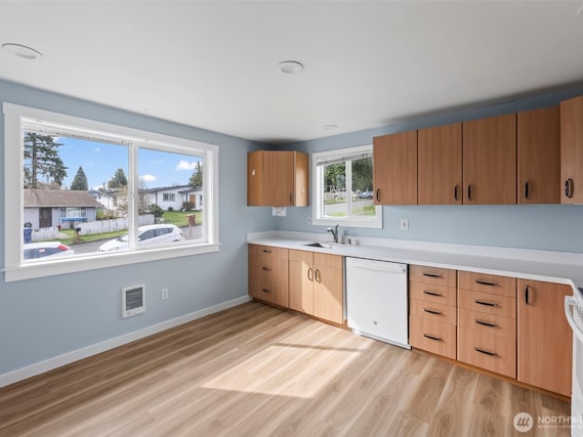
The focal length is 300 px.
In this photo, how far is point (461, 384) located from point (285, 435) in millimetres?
1468

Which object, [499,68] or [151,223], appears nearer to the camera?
[499,68]

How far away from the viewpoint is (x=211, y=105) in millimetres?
2784

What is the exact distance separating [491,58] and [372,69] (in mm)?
735

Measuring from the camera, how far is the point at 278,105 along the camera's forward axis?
2.81m

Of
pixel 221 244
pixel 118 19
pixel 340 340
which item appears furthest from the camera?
pixel 221 244

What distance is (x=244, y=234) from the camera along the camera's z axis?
4.22 metres

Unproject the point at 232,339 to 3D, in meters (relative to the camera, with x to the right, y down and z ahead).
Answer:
(-0.62, 1.26, 3.09)

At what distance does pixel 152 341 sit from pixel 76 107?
2.33 metres

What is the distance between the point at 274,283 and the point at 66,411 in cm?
242

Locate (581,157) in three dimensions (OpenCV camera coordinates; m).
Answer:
(1.95, -0.41, 2.10)

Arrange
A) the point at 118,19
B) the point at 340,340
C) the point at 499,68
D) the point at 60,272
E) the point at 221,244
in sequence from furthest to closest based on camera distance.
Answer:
1. the point at 221,244
2. the point at 340,340
3. the point at 60,272
4. the point at 499,68
5. the point at 118,19

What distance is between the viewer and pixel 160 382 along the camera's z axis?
2336 mm

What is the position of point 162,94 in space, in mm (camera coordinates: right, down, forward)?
(-1096, -1049, 2492)

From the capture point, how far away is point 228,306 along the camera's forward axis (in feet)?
13.1

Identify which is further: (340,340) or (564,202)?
(340,340)

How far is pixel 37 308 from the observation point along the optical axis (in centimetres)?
237

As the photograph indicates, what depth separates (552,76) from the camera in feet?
7.40

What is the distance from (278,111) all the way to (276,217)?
205 cm

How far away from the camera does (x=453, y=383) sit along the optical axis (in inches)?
94.3

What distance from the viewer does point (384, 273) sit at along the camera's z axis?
298 centimetres

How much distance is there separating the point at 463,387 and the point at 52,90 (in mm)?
4024
